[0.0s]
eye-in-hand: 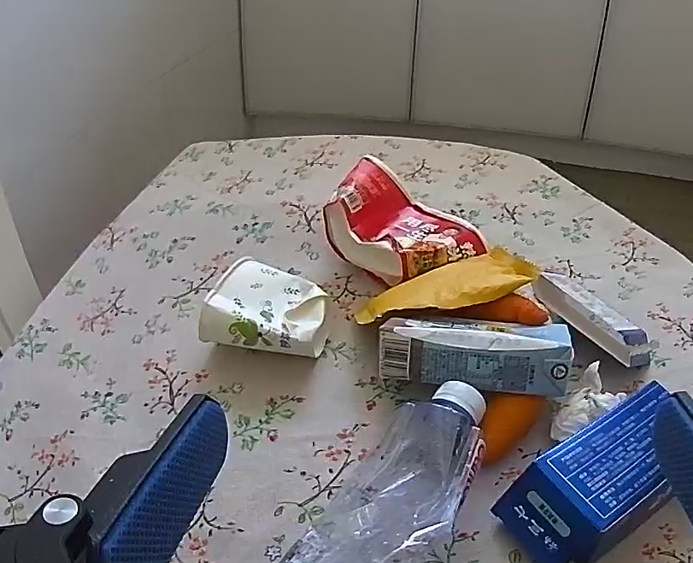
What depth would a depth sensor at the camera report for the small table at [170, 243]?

0.486 m

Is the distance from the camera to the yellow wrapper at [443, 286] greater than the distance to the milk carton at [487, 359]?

yes

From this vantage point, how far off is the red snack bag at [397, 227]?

0.443 m

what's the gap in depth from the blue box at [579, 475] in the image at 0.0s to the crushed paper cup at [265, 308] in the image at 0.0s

0.136 m

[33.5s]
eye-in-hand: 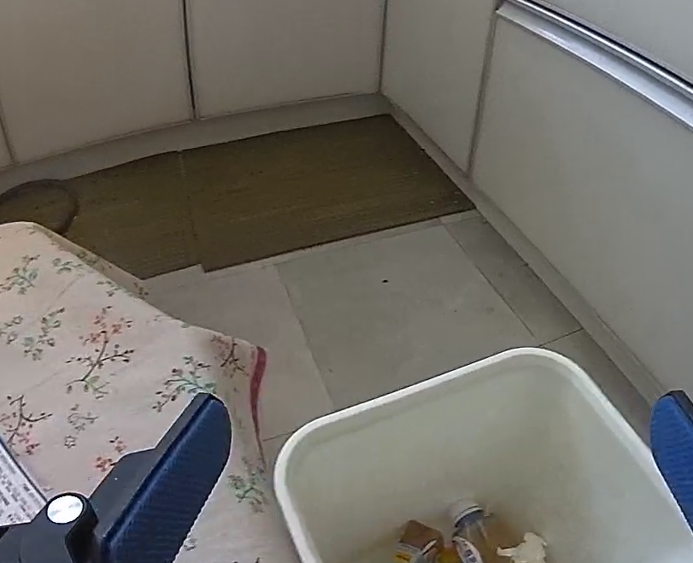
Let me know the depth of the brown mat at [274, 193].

0.964 m

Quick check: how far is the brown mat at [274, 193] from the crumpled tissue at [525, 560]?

0.751 m

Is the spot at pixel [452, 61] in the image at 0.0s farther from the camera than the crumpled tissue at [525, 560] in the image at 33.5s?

yes

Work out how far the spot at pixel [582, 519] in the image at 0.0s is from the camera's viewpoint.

0.222 m

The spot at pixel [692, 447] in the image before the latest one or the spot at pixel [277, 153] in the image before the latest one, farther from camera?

the spot at pixel [277, 153] in the image before the latest one

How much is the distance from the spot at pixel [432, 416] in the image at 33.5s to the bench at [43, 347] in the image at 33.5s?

0.306 m

